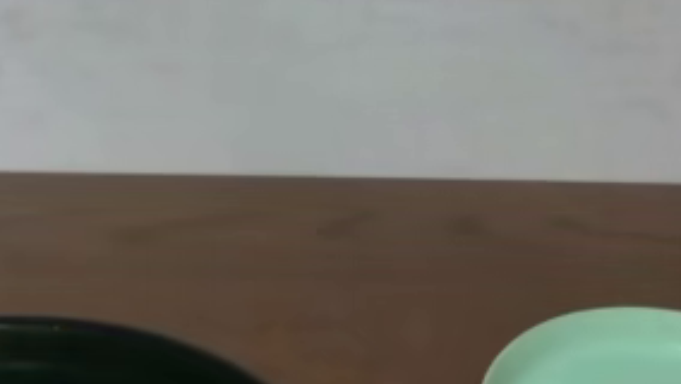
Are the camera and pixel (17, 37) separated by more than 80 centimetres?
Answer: no
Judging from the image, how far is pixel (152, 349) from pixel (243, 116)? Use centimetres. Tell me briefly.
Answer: 25.1 centimetres or so.
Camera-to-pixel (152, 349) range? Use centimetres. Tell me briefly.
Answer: 38.1 centimetres from the camera.
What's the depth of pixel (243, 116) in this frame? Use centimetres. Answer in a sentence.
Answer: I'd estimate 59.4 centimetres.
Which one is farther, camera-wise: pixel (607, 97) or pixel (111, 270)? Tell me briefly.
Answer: Looks like pixel (607, 97).
